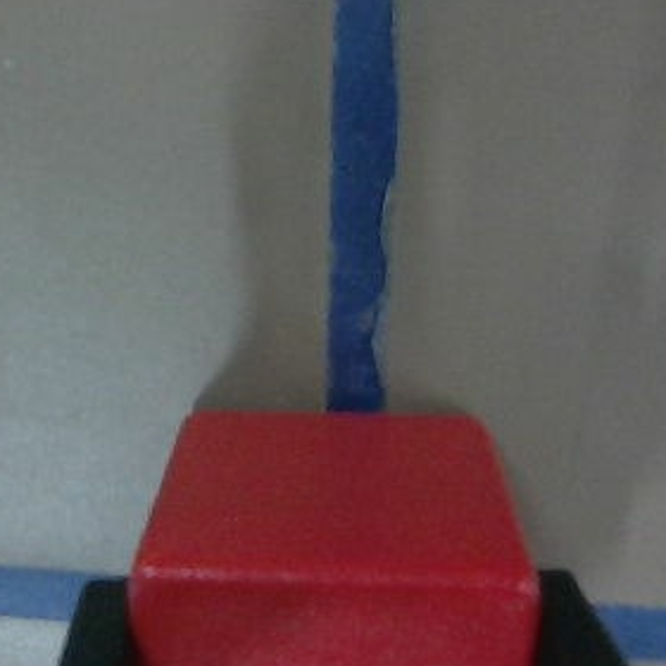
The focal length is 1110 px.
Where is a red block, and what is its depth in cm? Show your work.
Position in the image: (336, 586)
Opposite edges: (132, 610), (536, 610)
Size in pixels = 536 - 132 = 404 px
Physical size ~ 4.8 cm
Depth = focal length * physical size / size in pixels = 1110 * 4.8 / 404 = 13.2 cm
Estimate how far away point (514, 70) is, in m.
0.161
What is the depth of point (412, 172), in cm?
16.7
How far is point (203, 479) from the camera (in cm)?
15.3
